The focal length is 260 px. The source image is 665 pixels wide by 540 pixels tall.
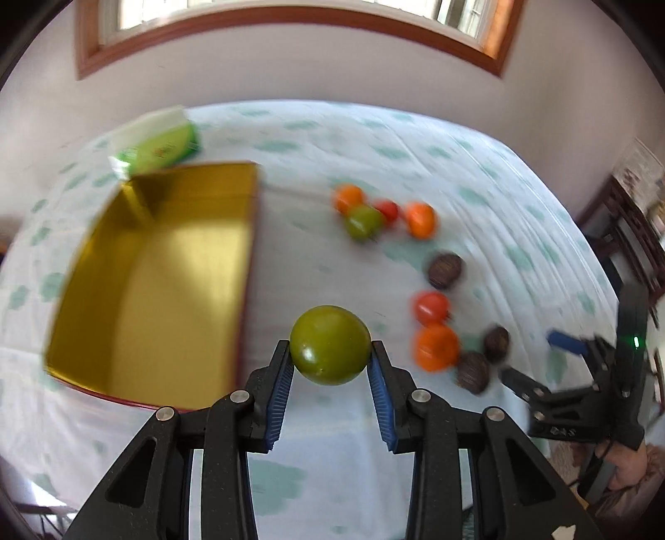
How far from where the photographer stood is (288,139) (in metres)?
0.369

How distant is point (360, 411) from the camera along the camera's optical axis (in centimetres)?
16.6

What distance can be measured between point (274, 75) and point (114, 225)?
0.679 m

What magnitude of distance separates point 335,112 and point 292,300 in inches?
18.39

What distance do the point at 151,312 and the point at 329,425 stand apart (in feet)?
0.570

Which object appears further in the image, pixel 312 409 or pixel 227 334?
pixel 227 334

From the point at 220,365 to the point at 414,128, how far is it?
0.581 meters

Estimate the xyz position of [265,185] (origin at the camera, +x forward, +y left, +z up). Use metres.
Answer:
(0.291, 0.080, 0.119)

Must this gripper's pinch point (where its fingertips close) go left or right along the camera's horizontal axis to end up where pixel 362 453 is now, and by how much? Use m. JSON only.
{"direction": "right", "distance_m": 0.022}

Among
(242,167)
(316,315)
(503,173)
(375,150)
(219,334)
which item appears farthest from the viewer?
(503,173)

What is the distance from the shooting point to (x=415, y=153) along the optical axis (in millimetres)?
401

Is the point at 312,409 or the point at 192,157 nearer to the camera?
the point at 312,409

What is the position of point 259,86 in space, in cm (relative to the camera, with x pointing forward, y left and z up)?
(59.9, 22.2, 60.6)

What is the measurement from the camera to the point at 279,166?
1.043 ft

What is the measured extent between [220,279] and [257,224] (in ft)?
0.244

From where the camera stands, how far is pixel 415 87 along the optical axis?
2.116 feet

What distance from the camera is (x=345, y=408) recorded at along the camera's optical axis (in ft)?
0.546

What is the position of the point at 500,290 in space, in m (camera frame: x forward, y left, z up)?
(0.247, -0.194, -0.009)

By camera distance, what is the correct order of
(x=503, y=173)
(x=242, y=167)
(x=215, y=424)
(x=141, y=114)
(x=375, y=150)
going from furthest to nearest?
(x=141, y=114), (x=503, y=173), (x=375, y=150), (x=242, y=167), (x=215, y=424)

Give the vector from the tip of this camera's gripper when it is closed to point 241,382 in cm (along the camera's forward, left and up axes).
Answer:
(3.6, 6.4, -3.7)

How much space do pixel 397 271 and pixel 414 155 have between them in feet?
0.902

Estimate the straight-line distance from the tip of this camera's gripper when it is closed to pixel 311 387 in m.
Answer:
0.060

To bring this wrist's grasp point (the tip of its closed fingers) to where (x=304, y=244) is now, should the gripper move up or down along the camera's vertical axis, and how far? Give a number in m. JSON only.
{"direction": "up", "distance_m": 0.071}

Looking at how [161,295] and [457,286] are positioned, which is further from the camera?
[457,286]

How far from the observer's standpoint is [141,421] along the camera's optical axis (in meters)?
0.133

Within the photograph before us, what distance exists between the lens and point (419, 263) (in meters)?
0.251

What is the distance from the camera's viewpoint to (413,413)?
0.072 meters
